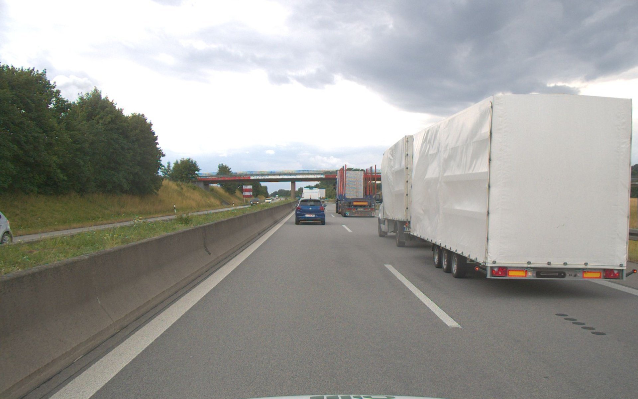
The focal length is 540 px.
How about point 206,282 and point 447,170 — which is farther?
point 447,170

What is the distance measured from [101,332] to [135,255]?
6.02ft

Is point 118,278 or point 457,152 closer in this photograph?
point 118,278

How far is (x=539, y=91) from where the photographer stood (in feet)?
23.4

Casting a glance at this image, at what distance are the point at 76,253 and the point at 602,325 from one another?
264 inches

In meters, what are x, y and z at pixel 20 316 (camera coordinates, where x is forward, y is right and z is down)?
(4.39, -2.49, 0.94)

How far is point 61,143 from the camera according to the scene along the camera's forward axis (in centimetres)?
4469

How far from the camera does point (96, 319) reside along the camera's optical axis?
5.67 metres

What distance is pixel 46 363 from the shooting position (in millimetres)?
4484

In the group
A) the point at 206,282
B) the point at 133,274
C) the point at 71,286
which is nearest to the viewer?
the point at 71,286

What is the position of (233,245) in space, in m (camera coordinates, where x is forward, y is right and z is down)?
(14.80, -2.50, 1.29)

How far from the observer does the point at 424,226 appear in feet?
41.4

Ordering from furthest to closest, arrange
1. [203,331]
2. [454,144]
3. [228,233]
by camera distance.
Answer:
[228,233]
[454,144]
[203,331]

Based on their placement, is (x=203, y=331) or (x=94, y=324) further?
(x=203, y=331)

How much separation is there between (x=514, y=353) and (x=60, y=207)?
46060 millimetres

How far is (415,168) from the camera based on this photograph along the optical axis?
48.1 feet

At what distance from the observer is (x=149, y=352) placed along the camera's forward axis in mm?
5338

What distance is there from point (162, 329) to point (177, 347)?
2.32 ft

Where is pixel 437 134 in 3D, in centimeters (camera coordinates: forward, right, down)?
(1174, 248, -130)

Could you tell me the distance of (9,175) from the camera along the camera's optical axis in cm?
3788

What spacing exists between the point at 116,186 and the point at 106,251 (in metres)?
54.1

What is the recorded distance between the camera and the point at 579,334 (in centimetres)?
607

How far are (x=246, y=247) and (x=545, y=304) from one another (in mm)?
10504
